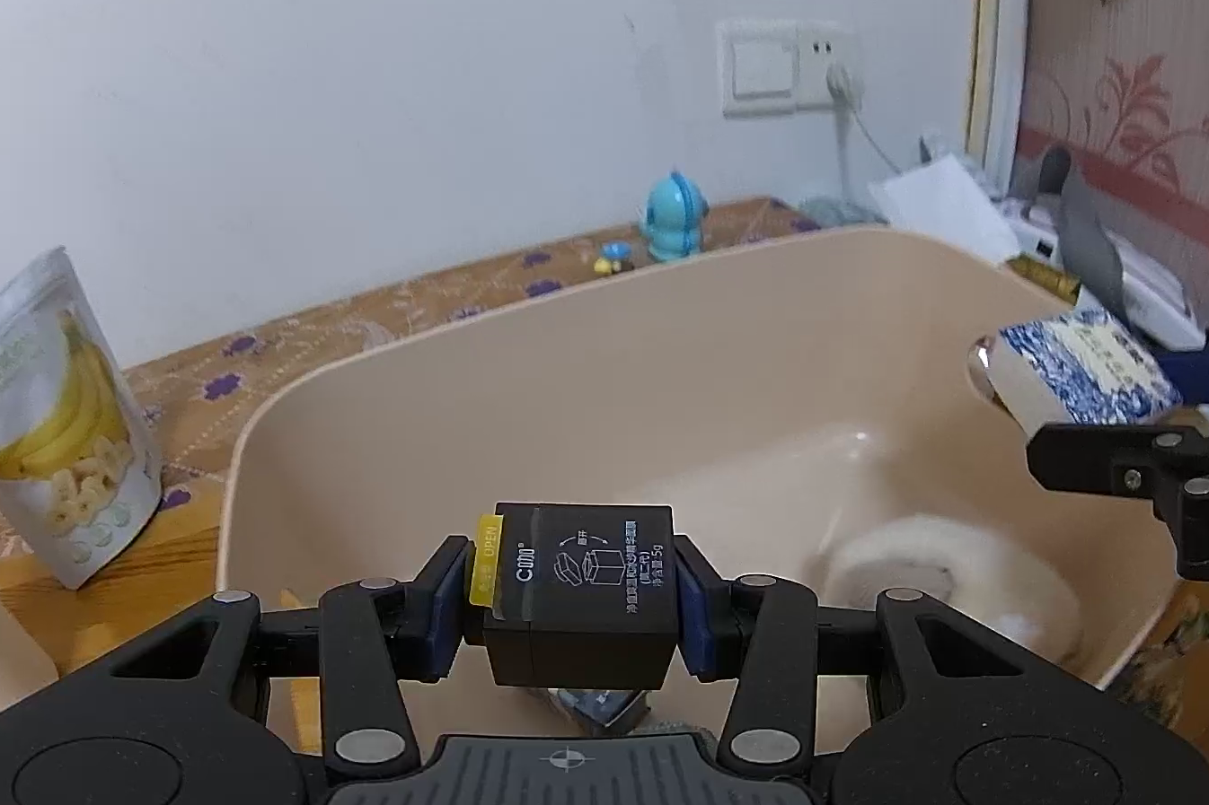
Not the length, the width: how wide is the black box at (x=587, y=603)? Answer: Roughly 3.3 cm
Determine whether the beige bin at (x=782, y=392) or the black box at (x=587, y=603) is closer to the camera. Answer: The black box
